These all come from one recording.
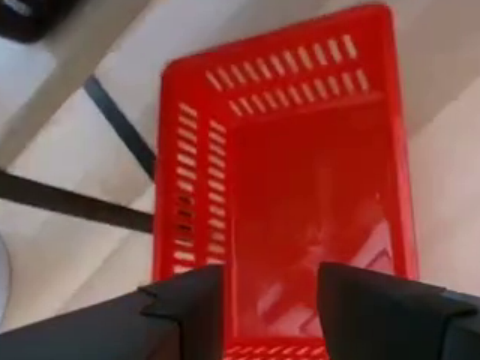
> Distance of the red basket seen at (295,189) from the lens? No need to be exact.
26 cm
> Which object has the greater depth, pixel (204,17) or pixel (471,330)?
pixel (204,17)
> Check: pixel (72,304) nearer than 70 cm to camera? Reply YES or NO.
YES
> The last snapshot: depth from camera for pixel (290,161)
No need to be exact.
27 cm
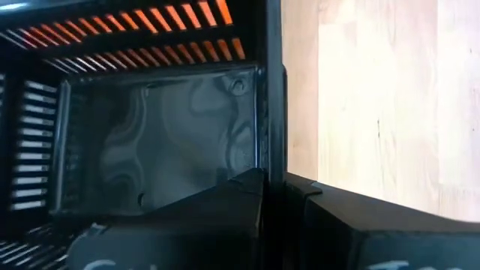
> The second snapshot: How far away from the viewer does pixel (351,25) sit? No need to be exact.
33 cm
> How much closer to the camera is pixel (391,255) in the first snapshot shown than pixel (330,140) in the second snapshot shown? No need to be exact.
9 cm
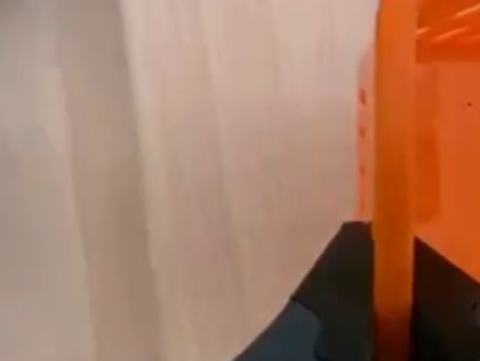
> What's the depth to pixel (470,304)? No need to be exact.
7 cm
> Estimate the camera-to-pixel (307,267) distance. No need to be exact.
32 cm
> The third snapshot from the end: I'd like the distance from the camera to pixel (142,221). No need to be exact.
22 cm
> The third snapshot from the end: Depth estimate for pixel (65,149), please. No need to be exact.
35 cm
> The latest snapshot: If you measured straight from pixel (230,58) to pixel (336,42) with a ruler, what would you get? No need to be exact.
6 cm
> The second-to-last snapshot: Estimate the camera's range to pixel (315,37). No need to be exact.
34 cm
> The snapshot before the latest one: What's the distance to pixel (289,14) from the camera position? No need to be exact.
35 cm
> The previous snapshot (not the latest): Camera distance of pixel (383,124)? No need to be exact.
31 cm
